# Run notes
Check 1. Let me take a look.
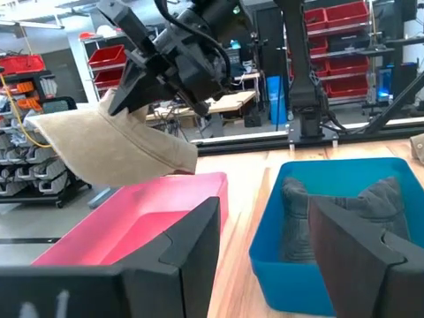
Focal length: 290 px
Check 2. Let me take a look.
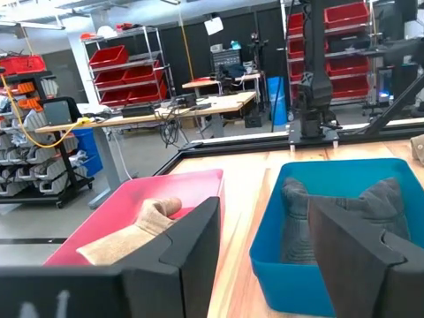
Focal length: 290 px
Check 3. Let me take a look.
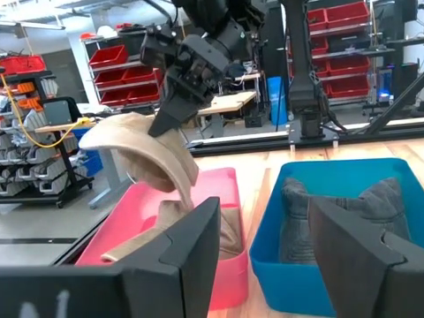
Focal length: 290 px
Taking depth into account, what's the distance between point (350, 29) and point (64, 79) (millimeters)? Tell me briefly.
The Euclidean distance from point (350, 29) to point (64, 79) measures 4358 millimeters.
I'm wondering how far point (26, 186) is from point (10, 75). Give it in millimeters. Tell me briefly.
Going straight from point (10, 75) to point (26, 186) covers 1252 millimeters.
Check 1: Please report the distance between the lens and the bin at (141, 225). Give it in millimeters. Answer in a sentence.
The photo places the bin at (141, 225) at a depth of 519 millimeters.
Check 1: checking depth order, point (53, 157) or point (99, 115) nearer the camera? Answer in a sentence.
Between point (53, 157) and point (99, 115), the one that comes first in depth is point (99, 115).
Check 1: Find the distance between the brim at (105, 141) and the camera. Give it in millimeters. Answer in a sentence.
The distance between the lens and the brim at (105, 141) is 366 millimeters.
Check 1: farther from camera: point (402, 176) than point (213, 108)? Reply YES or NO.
NO.
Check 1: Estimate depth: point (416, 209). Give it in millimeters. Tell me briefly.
From the lens, point (416, 209) is about 339 millimeters away.
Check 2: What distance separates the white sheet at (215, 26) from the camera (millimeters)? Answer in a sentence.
Seen from the camera, the white sheet at (215, 26) lies at a depth of 4225 millimeters.
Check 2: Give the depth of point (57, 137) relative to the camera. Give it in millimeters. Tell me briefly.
Measured from the camera, point (57, 137) is 2941 millimeters away.
